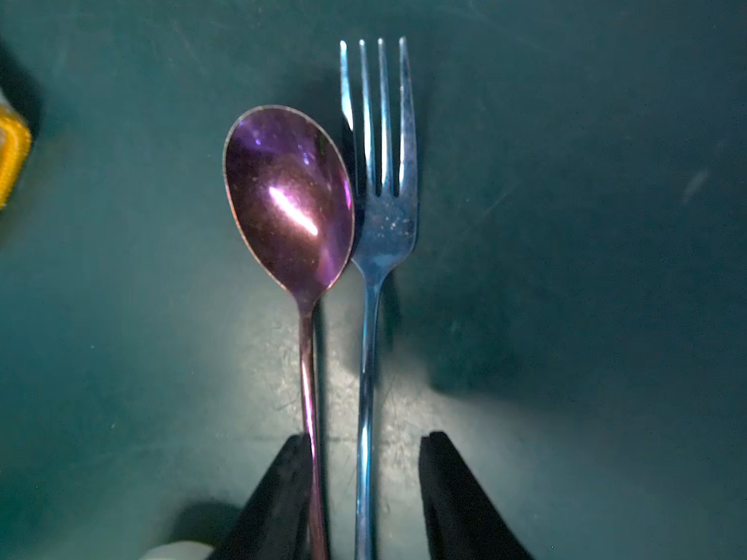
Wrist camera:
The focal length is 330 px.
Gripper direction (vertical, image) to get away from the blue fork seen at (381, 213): down.
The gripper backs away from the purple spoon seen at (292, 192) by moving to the right.
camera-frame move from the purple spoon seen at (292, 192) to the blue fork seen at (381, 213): 2.6 centimeters to the right, 0.4 centimeters down and 0.6 centimeters forward
